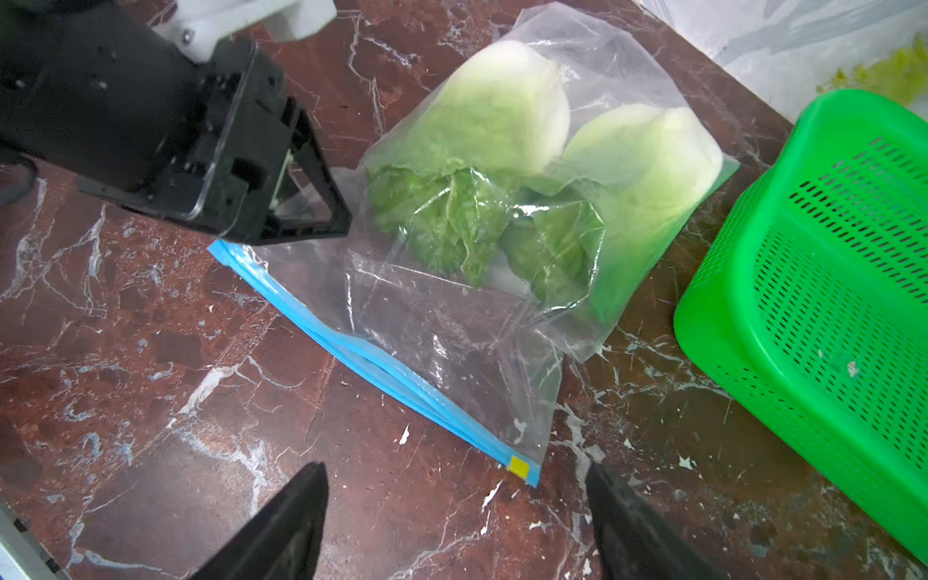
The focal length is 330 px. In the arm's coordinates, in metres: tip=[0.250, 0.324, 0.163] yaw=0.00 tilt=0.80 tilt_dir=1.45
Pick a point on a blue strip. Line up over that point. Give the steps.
Blue strip: pixel (362, 357)
Going straight down, the gripper lands at: (430, 438)
Gap right in the picture ≈ -0.052 m
Gap up in the picture ≈ 0.052 m
Picture right, in the arm's axes = (cos(yaw), sin(yaw)) = (cos(0.00), sin(0.00)) = (1.000, 0.000)
Picture up, in the arm's axes = (-sin(yaw), cos(yaw)) = (0.000, 1.000)
Move = gap right × picture right + gap up × picture up = -0.052 × (1.000, 0.000) + 0.052 × (0.000, 1.000) = (-0.052, 0.052) m
Target = tip + move = (0.250, 0.324) + (-0.052, 0.052) = (0.198, 0.376) m
Length of the move = √((-0.052)² + 0.052²) = 0.074 m
Lined up already (within 0.02 m)? 0.074 ≥ 0.02, so no
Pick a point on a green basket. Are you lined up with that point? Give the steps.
Green basket: pixel (800, 319)
Going straight down, the gripper lands at: (430, 438)
Gap right in the picture ≈ 0.346 m
Gap up in the picture ≈ 0.096 m
Picture right, in the arm's axes = (cos(yaw), sin(yaw)) = (cos(0.00), sin(0.00)) = (1.000, 0.000)
Picture up, in the arm's axes = (-sin(yaw), cos(yaw)) = (0.000, 1.000)
Move = gap right × picture right + gap up × picture up = 0.346 × (1.000, 0.000) + 0.096 × (0.000, 1.000) = (0.346, 0.096) m
Target = tip + move = (0.250, 0.324) + (0.346, 0.096) = (0.596, 0.420) m
Length of the move = √(0.346² + 0.096²) = 0.359 m
Lined up (within 0.02 m)? 0.359 ≥ 0.02, so no
